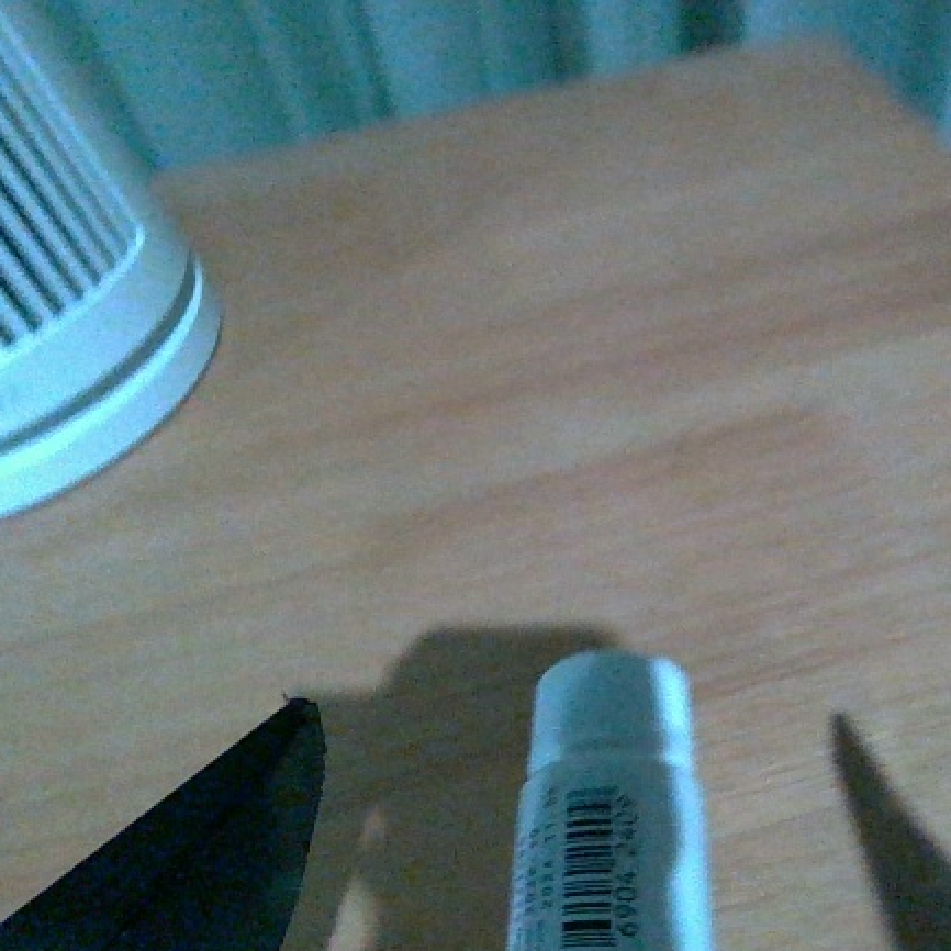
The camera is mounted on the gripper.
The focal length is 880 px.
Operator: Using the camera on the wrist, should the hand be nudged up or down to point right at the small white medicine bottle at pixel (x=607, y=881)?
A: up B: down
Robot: B
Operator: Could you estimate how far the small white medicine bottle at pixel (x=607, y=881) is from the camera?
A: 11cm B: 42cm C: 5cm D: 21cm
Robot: A
